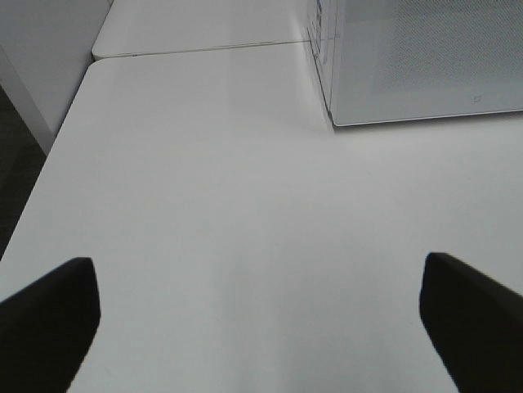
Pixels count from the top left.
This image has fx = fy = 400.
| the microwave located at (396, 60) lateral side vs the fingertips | right |
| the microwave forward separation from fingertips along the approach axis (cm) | 34.8 |
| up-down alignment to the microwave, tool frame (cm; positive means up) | 3.6 |
